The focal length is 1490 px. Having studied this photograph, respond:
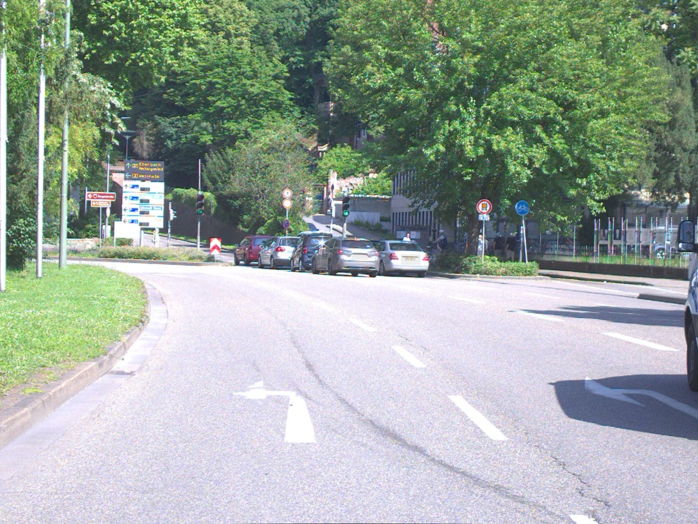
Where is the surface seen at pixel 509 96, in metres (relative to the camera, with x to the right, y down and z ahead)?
(6.18, -6.32, 57.53)

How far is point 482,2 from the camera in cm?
5647

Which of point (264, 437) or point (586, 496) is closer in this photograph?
point (586, 496)

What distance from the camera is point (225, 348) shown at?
19474 mm

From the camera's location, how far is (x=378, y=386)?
15.0 metres

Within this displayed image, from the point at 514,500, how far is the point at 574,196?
183ft

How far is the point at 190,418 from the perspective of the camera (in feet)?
40.7

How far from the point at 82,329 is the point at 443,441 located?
29.7ft

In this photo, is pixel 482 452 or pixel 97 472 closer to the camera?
pixel 97 472

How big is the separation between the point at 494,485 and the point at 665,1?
68539 millimetres

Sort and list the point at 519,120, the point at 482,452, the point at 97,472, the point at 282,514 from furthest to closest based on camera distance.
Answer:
the point at 519,120, the point at 482,452, the point at 97,472, the point at 282,514

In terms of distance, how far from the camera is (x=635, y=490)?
8.85 metres

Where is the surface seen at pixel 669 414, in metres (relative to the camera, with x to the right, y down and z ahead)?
(2.71, 1.28, 12.67)

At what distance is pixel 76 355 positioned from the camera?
631 inches

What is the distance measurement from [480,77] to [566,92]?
11.5 ft

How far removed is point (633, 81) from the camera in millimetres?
59867

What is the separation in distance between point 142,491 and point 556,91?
50.1 m

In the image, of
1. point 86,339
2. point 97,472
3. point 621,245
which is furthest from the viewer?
point 621,245

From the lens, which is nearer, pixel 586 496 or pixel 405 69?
pixel 586 496

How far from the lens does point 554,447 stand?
10.6 m

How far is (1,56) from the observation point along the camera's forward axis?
2698cm

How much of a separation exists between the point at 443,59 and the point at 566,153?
615 cm

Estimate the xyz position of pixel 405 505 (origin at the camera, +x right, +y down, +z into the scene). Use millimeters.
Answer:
(322, 1371, 8498)
